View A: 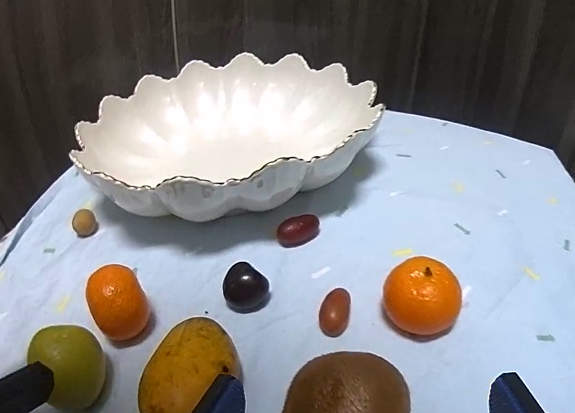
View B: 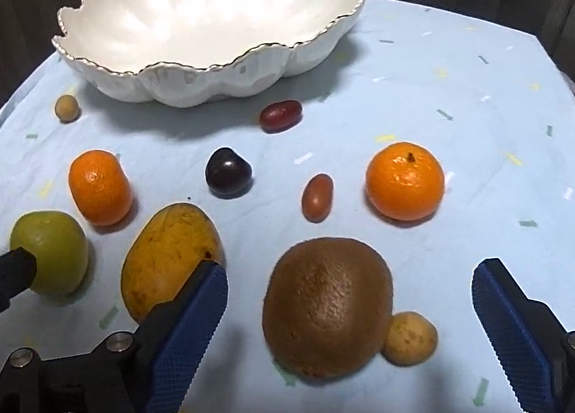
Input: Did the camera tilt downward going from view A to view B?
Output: yes
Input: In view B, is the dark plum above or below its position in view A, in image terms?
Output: above
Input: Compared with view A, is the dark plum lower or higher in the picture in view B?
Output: higher
